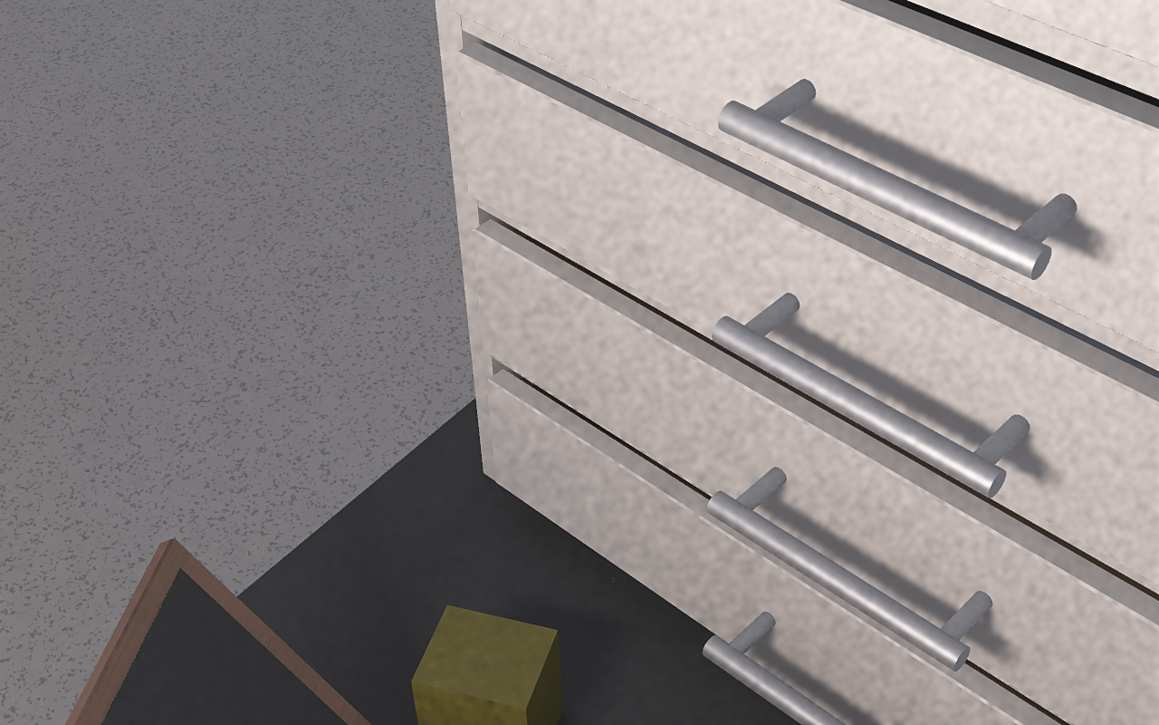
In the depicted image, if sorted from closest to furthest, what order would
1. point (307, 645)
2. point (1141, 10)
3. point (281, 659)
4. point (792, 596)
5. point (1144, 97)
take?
point (1141, 10) < point (1144, 97) < point (281, 659) < point (792, 596) < point (307, 645)

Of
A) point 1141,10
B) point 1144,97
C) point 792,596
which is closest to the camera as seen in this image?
point 1141,10

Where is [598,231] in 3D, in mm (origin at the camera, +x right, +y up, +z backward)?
(8, 55, -688)

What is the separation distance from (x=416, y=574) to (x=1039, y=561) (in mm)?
358

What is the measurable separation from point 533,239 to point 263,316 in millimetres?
1649

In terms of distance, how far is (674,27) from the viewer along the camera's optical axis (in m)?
0.591

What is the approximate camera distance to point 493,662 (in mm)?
730

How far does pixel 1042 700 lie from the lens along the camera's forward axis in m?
0.640

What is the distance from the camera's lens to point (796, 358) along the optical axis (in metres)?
0.591

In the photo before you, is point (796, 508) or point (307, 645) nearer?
point (796, 508)

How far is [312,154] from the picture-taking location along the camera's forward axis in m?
2.674

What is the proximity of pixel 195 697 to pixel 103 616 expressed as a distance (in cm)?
141.8

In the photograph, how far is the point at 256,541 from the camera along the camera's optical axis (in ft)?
6.706

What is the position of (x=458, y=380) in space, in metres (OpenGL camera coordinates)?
(-0.167, -0.024, -2.255)

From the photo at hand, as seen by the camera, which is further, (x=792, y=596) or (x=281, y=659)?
(x=792, y=596)

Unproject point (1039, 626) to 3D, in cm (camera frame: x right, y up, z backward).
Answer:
(17.5, -10.0, -61.8)

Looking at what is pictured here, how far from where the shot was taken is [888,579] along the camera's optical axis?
26.37 inches

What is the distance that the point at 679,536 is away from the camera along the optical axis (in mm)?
768

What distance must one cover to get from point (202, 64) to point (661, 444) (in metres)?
2.338

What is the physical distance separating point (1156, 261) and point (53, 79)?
2665mm

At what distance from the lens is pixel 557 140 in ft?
2.216

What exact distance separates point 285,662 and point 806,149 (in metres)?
0.307

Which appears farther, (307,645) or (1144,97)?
(307,645)
